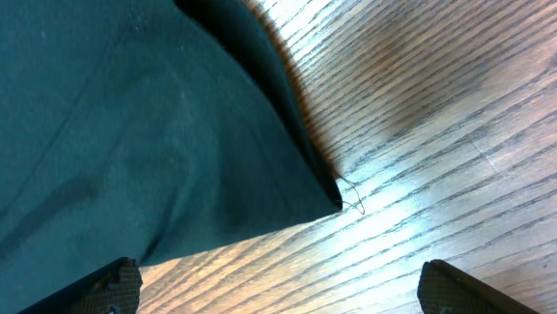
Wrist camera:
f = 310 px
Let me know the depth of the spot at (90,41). 0.139 m
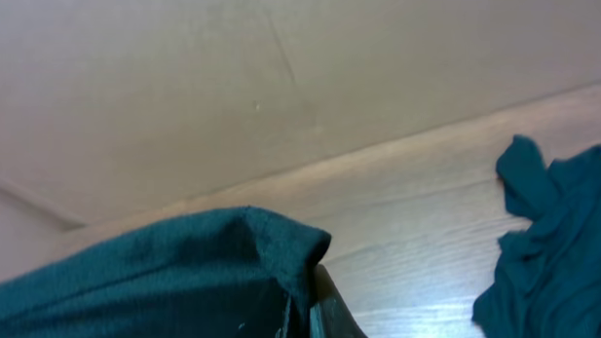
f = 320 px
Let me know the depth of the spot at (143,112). 0.680 m
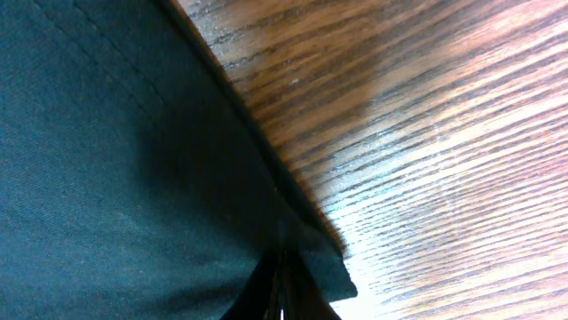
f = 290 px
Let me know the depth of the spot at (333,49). 0.062 m
